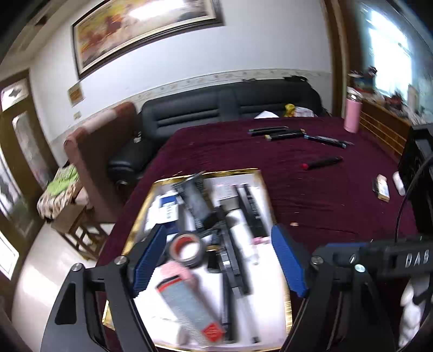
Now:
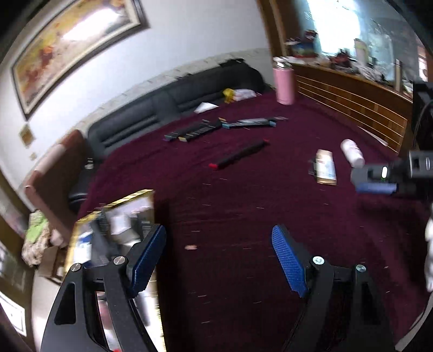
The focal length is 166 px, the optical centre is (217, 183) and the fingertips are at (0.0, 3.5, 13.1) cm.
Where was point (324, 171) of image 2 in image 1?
[383, 191]
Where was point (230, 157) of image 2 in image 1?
[315, 163]
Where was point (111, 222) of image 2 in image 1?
[210, 188]
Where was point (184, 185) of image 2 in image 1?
[277, 174]
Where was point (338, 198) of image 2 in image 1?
[390, 211]
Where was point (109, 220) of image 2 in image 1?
[207, 186]
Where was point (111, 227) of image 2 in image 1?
[211, 192]
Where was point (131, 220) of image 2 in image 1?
[236, 191]
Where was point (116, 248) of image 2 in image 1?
[221, 212]
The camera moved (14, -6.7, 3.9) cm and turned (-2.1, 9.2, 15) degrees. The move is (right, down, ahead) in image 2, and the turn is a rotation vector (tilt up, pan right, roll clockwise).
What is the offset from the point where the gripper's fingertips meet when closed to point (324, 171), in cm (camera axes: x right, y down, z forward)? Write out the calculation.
Same point in image 1: (383, 191)
Lens distortion: too large to triangulate
Depth by eye ≈ 26.2 cm
Right of the camera ≈ 20.0 cm
Down from the camera ≈ -2.2 cm
From the fingertips = (right, down, depth) - fingertips = (20.0, -2.2, 26.2) - (0.0, 3.5, 13.1) = (20.0, -5.7, 13.1) cm
Would closing now pinch that exact spot? no
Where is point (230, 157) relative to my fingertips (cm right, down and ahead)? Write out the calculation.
Same point in image 1: (315, 163)
Lens distortion: too large to triangulate
Depth by eye ≈ 36.5 cm
Right of the camera = (x - centre x) · depth / focal length = (230 - 217) · 36.5 / 166 = 2.9 cm
Down from the camera = (y - centre y) · depth / focal length = (157 - 183) · 36.5 / 166 = -5.7 cm
From the fingertips = (right, down, depth) - fingertips = (2.9, -5.7, 36.5) - (0.0, 3.5, 13.1) = (2.9, -9.2, 23.4) cm
Would closing now pinch that exact spot? no
